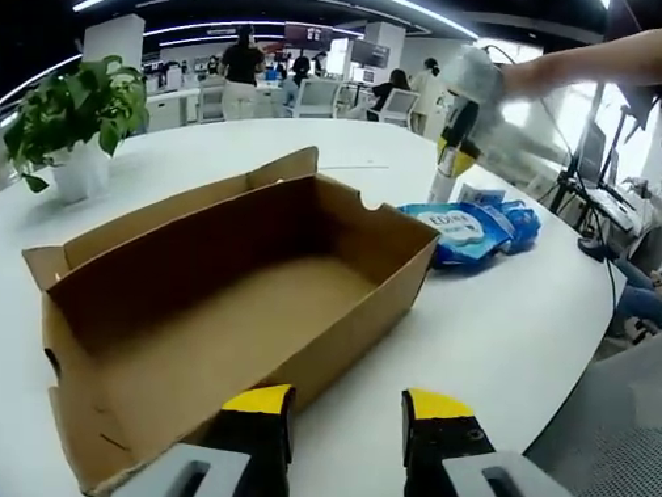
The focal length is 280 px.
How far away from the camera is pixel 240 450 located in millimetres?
61

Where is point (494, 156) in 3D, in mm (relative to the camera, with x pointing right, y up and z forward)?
(1711, 999, 2439)

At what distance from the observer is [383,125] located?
1.16m

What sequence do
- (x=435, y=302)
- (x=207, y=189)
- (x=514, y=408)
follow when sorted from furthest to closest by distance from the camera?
(x=207, y=189)
(x=435, y=302)
(x=514, y=408)

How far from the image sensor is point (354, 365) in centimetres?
21.4

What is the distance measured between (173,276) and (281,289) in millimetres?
108

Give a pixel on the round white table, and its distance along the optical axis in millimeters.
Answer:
(514, 340), 243 millimeters

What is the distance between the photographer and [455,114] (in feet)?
1.18

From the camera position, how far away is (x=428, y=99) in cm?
289.9

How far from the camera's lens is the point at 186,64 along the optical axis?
396.9 centimetres

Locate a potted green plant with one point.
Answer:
(75, 117)

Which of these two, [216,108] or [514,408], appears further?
[216,108]

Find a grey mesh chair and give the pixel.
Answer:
(632, 432)

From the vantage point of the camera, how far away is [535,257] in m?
0.39

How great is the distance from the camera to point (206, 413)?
15.9 cm

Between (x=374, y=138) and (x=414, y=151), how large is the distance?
0.15 m

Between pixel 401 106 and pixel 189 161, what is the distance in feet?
9.17

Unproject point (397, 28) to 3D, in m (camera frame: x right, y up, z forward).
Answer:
(1.278, 4.621, 4.273)

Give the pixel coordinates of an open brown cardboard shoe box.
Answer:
(383, 272)

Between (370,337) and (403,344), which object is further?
(403,344)

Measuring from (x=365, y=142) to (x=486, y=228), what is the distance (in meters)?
0.56
